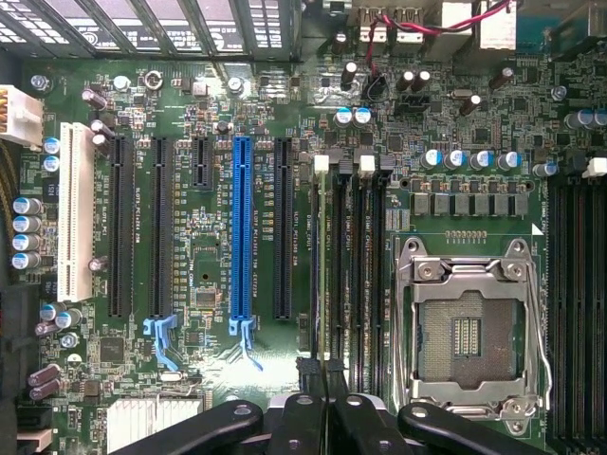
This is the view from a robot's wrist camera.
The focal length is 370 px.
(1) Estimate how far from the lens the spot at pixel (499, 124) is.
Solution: 19.8 centimeters
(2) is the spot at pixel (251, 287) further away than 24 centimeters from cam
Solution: no
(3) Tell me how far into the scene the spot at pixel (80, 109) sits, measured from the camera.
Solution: 19.2 centimeters
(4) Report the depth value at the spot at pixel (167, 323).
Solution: 18.4 centimeters
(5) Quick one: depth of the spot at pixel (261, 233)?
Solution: 19.4 centimeters
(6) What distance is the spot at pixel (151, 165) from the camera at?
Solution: 19.3 centimeters
